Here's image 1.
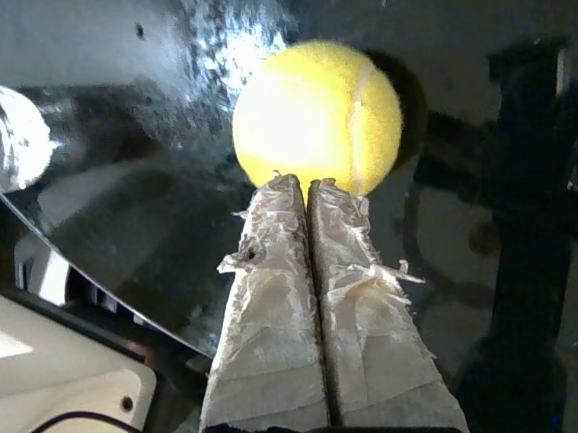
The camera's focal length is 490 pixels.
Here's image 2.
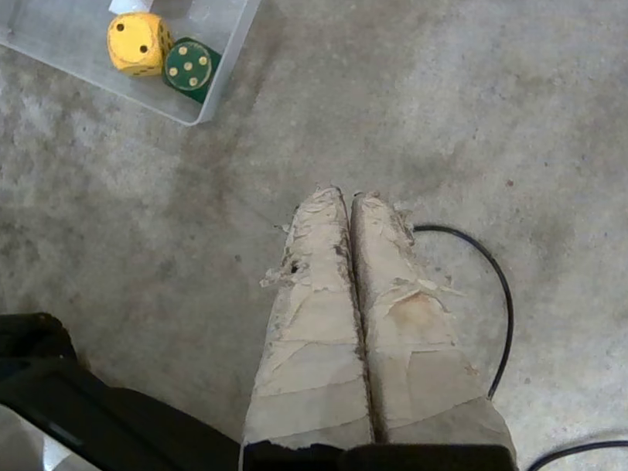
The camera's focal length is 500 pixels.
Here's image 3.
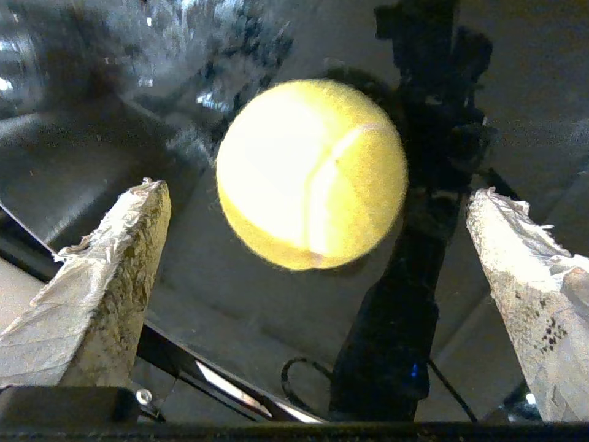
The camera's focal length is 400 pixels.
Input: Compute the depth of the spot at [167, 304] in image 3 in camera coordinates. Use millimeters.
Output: about 235 mm
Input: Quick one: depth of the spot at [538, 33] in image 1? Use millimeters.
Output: about 193 mm
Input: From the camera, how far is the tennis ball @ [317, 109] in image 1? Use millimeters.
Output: about 179 mm
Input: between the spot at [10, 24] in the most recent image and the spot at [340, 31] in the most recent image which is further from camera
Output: the spot at [10, 24] in the most recent image
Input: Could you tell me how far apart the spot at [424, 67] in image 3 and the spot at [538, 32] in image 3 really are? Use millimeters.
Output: about 39 mm
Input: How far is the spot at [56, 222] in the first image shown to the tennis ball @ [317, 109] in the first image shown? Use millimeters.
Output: about 226 mm
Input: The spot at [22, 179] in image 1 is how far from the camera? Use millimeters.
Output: about 294 mm
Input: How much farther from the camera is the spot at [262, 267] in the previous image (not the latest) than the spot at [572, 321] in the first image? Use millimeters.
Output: 339 mm
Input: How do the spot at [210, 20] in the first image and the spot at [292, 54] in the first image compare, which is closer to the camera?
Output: the spot at [292, 54] in the first image
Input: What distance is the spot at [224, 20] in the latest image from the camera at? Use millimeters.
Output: about 165 mm
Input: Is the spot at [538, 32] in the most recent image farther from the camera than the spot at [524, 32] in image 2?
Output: nope
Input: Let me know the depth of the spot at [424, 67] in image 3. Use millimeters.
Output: about 153 mm
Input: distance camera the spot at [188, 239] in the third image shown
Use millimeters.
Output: about 214 mm
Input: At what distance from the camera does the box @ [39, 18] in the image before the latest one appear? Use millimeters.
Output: about 530 mm
